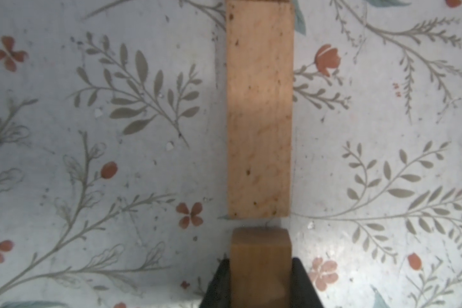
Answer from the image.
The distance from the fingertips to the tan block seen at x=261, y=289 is 1.2cm.
